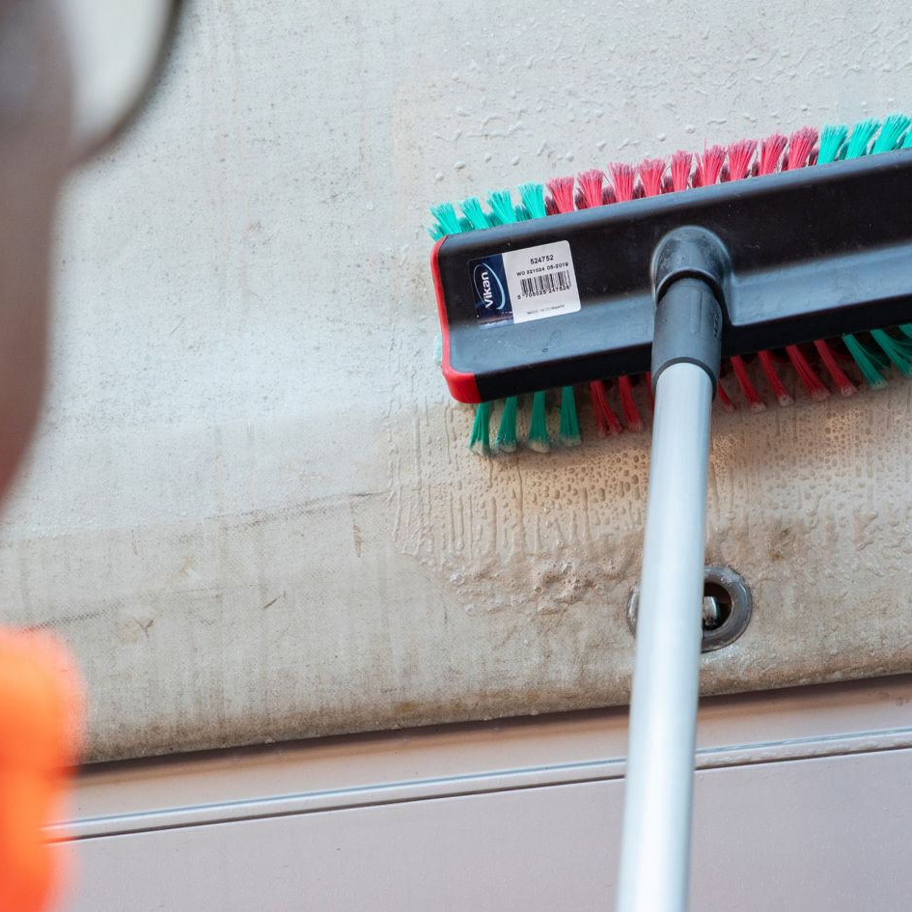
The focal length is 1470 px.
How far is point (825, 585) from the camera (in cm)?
73.6
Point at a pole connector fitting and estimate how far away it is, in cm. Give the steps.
Pixel: (690, 299)
Endpoints: (686, 361), (693, 226)
Size in the image = sqrt((693 - 686)**2 + (361 - 226)**2) = 135 px
True size ~ 6.5 cm
Depth = focal length * true size / size in the image = 1470 * 6.5 / 135 = 70.8 cm
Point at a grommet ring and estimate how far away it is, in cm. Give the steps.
Pixel: (715, 607)
Endpoints: (624, 619), (753, 602)
Size in the image = sqrt((753 - 624)**2 + (619 - 602)**2) = 130 px
True size ~ 6.5 cm
Depth = focal length * true size / size in the image = 1470 * 6.5 / 130 = 73.5 cm
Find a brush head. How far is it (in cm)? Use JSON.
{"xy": [790, 290], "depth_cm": 72.8}
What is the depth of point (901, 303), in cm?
70.0
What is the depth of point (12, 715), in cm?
28.7
